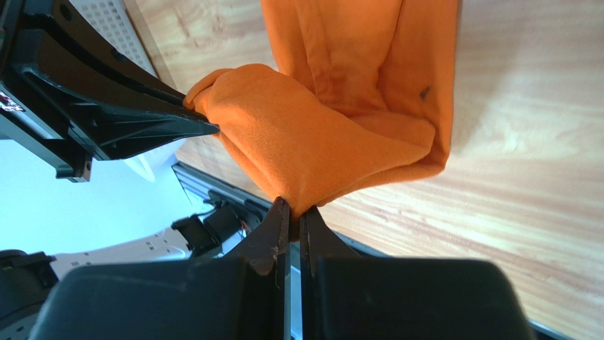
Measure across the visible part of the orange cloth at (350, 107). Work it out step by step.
Real span ~ 18.1 cm
Edges: (187, 107), (452, 107)
Span in pixels = 452 - 187 = 265 px
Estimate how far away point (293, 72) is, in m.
0.265
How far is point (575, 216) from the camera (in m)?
0.190
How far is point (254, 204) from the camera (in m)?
0.565
